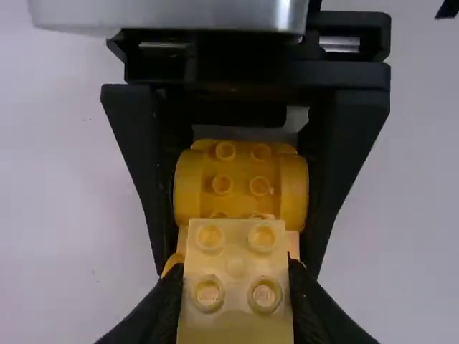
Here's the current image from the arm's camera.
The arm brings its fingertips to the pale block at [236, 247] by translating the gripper 0.000 m left, 0.012 m up and 0.001 m forward.
